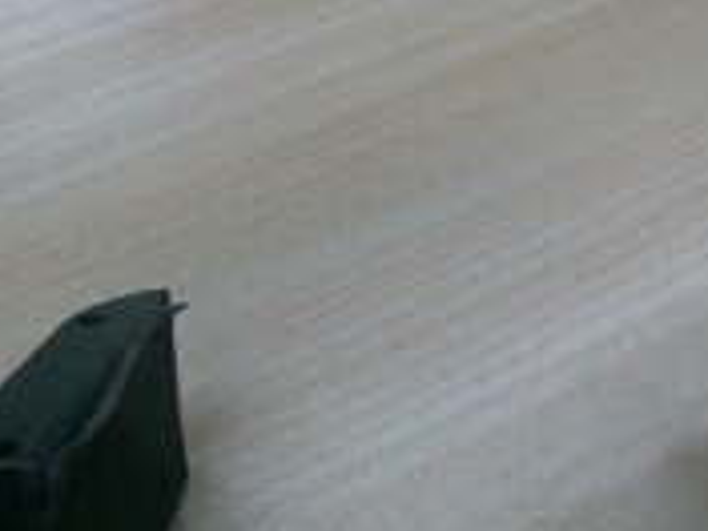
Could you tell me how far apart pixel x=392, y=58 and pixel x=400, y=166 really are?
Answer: About 2.2 centimetres.
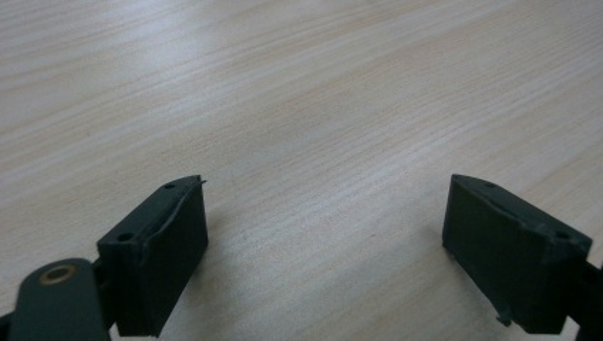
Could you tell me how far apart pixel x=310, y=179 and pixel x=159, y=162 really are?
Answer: About 5.9 centimetres.
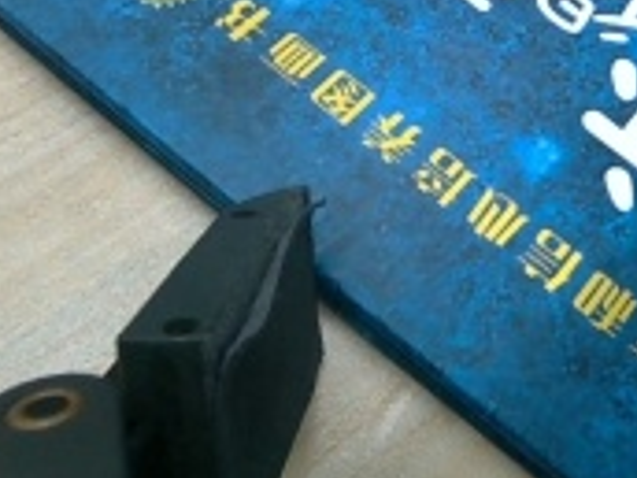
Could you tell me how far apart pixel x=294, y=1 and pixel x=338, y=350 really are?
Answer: About 5.0 centimetres.
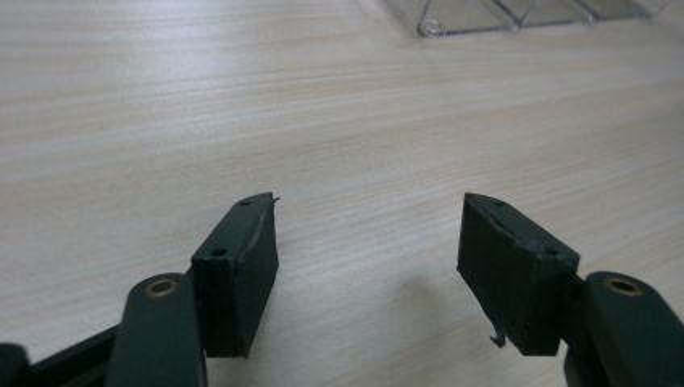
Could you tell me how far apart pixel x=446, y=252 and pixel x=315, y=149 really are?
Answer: About 6.3 centimetres.
